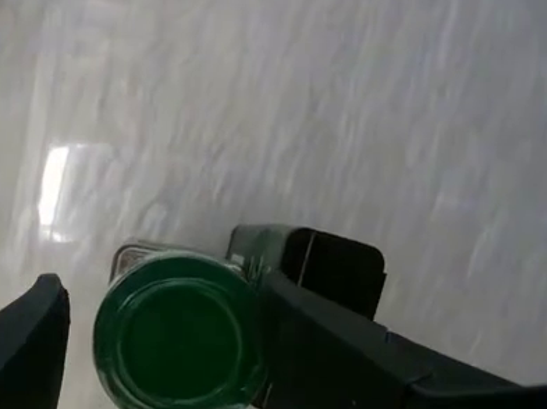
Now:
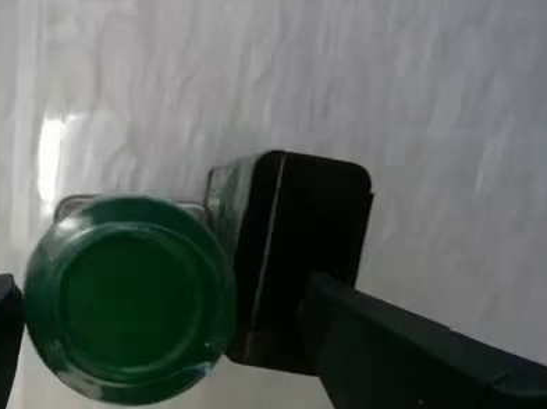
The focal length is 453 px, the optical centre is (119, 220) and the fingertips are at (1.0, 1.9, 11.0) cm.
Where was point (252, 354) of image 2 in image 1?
[269, 401]
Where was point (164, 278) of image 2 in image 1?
[214, 329]
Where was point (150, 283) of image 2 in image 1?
[201, 331]
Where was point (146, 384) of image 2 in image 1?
out of view
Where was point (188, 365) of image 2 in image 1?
[226, 404]
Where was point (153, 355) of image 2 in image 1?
[199, 392]
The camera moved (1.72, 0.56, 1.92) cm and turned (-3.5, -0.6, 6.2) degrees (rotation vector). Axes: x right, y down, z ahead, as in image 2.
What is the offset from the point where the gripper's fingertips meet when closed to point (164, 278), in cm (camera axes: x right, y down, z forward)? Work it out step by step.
Same point in image 1: (214, 329)
Lens distortion: small
Without the rotation = (214, 329) rotated by (3.5, 0.6, -6.2) degrees = (227, 289)
Parallax in x = 227 - 164 = 63 px
Pixels from centre = 227 - 119 = 108 px
Depth = (focal length · move right - pixels from centre · move ahead) / parallax = (453 · 1.72 - 108 · 1.92) / 63 = (779.16 - 207.36) / 63 = 571.8 / 63 = 9.1 cm
Right of the camera = (x - centre x) · depth / focal length = (164 - 119) · 9.1 / 453 = 0.9 cm
Down from the camera = (y - centre y) · depth / focal length = (278 - 220) · 9.1 / 453 = 1.2 cm
From the fingertips = (right, down, depth) - fingertips = (0.9, 1.2, 9.1) - (1.0, 1.9, 11.0) = (-0.1, -0.7, -1.9) cm
Between the fingers? maybe
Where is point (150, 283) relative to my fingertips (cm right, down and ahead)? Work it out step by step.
Same point in image 1: (201, 331)
Lens distortion: small
Without the rotation = (201, 331) rotated by (3.5, 0.6, -6.2) degrees = (215, 293)
Parallax in x = 215 - 150 = 65 px
Pixels from centre = 215 - 119 = 96 px
Depth = (focal length · move right - pixels from centre · move ahead) / parallax = (453 · 1.72 - 96 · 1.92) / 65 = (779.16 - 184.32) / 65 = 594.84 / 65 = 9.2 cm
Right of the camera = (x - centre x) · depth / focal length = (150 - 119) · 9.2 / 453 = 0.6 cm
Down from the camera = (y - centre y) · depth / focal length = (283 - 220) · 9.2 / 453 = 1.3 cm
From the fingertips = (right, down, depth) - fingertips = (0.6, 1.3, 9.2) - (1.0, 1.9, 11.0) = (-0.4, -0.6, -1.8) cm
Between the fingers? maybe
